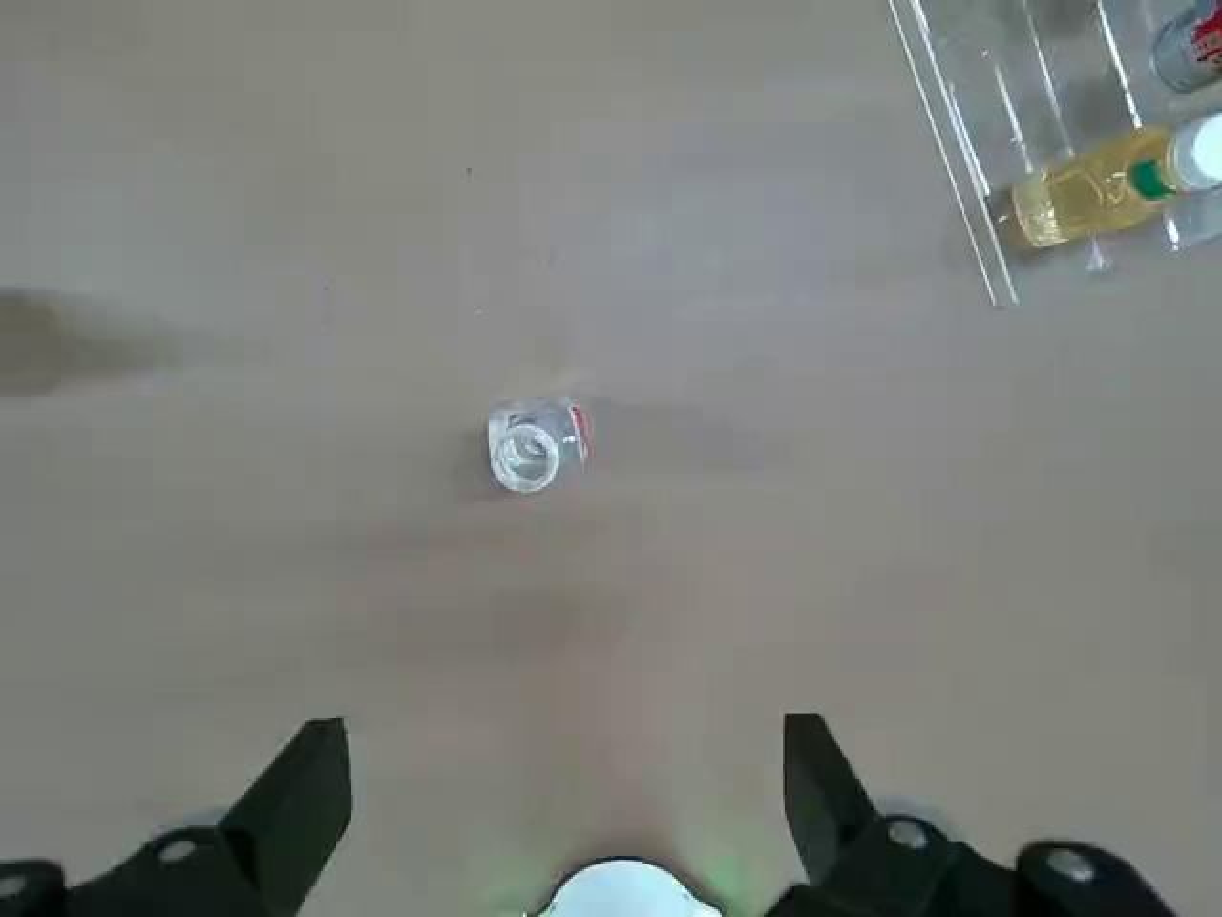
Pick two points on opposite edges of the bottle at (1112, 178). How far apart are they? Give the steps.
True size: about 5.8 cm
Endpoints: (1099, 148), (1131, 224)
Size in the image = sqrt((1131 - 1099)^2 + (224 - 148)^2) = 82 px
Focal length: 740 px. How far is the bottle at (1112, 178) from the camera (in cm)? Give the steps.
Distance from the camera = focal length * true size / size in the image = 740 * 5.8 / 82 = 52.3 cm
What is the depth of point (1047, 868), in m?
0.09
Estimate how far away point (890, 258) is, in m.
0.62
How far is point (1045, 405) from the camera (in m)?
0.64
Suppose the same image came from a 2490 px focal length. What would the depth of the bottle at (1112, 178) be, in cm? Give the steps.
Distance from the camera = focal length * true size / size in the image = 2490 * 5.8 / 82 = 176.1 cm
